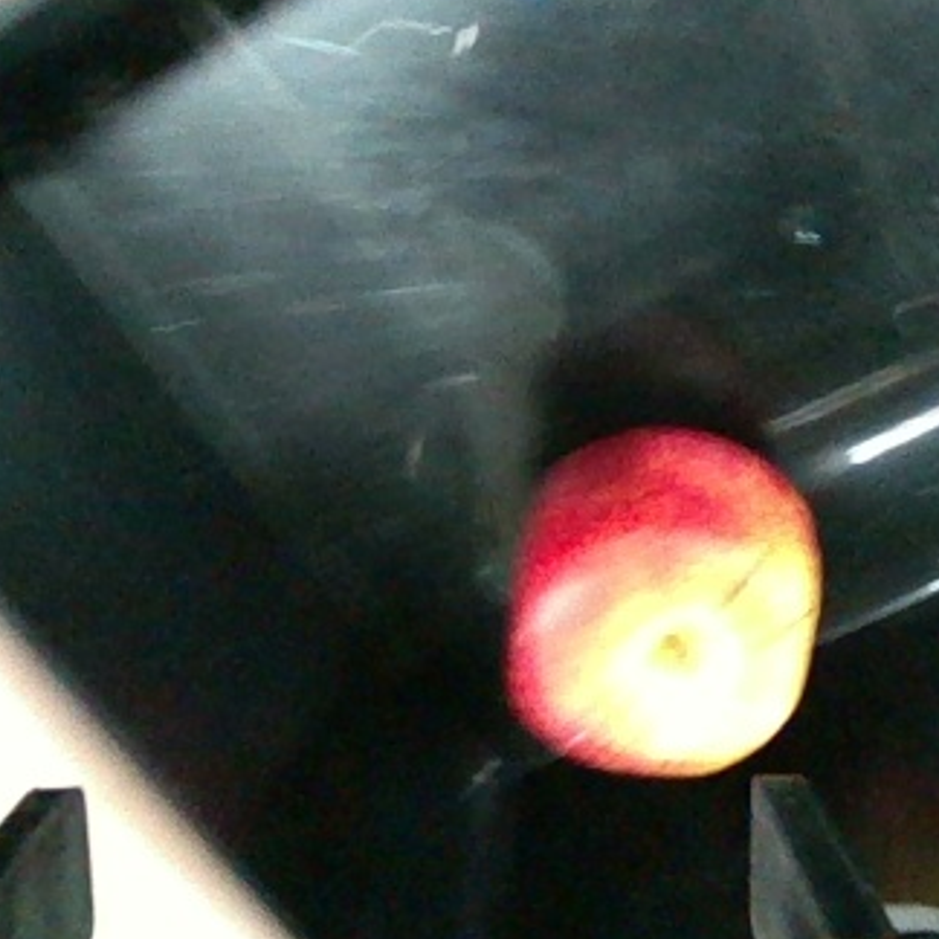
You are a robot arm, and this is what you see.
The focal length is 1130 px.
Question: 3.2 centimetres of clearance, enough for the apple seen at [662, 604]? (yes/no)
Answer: No

